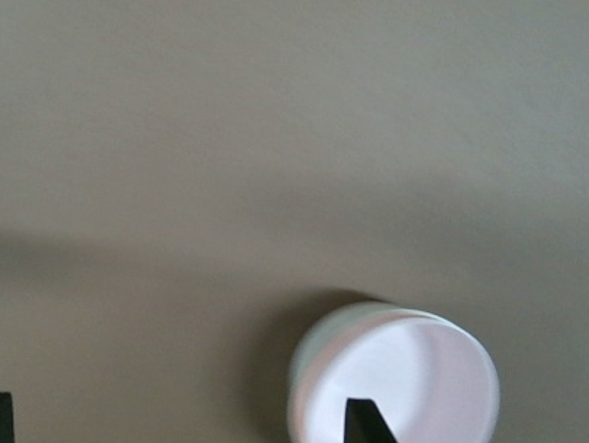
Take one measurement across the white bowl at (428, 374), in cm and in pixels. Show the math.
Actual size ≈ 11.6 cm
Edge pixels: (290, 423), (493, 365)
Size in the image = √((493 - 290)² + (423 - 365)²) = 211 px
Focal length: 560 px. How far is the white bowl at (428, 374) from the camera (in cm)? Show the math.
Depth = focal length × actual size / size in the image = 560 × 11.6 / 211 = 30.8 cm
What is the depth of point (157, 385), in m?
0.345
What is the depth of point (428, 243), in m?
0.344
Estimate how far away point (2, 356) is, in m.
0.332
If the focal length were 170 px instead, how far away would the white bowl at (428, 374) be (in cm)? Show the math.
Depth = focal length × actual size / size in the image = 170 × 11.6 / 211 = 9.3 cm
